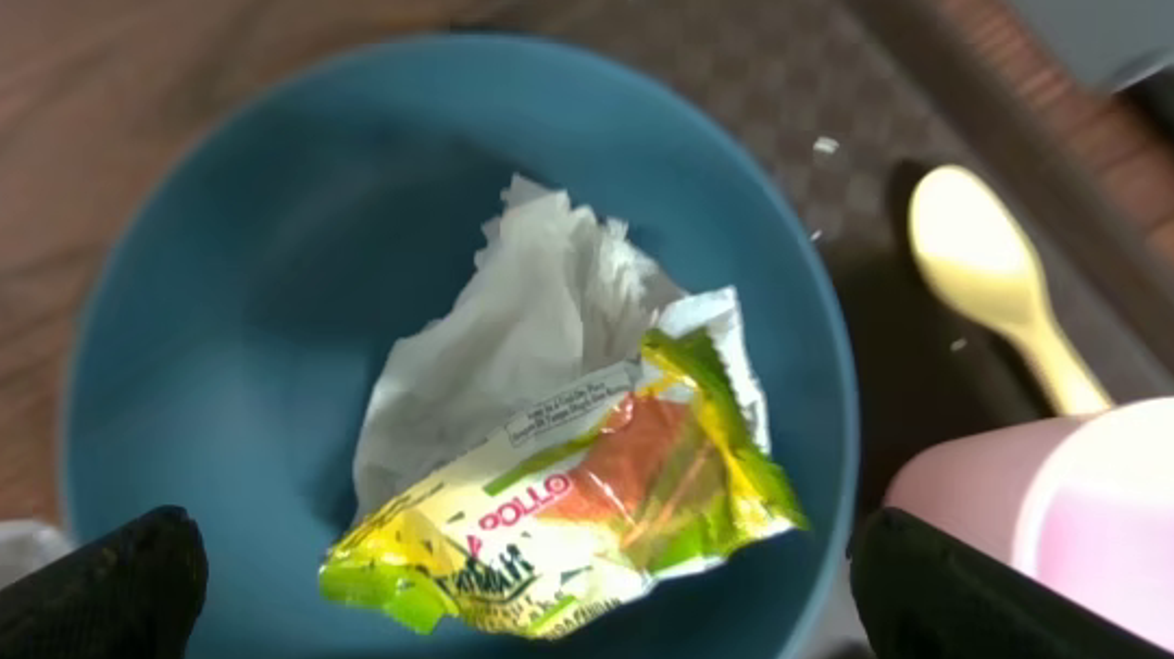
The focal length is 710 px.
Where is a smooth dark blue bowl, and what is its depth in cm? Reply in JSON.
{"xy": [238, 296], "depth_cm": 21.5}
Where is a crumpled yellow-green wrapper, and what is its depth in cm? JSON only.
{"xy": [564, 446], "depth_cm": 16.8}
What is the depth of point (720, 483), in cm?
15.5
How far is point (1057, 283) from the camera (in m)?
0.226
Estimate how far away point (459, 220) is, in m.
0.232
